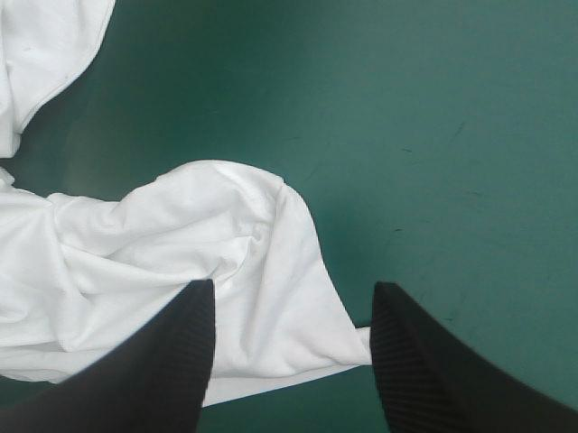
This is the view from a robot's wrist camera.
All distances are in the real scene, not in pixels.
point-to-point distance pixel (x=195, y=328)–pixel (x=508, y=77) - 29 cm
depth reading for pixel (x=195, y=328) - 10 cm
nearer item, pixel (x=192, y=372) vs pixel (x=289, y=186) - pixel (x=192, y=372)
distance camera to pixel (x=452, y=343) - 9 cm
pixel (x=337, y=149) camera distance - 31 cm
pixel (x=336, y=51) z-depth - 32 cm
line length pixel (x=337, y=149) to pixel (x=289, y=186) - 4 cm
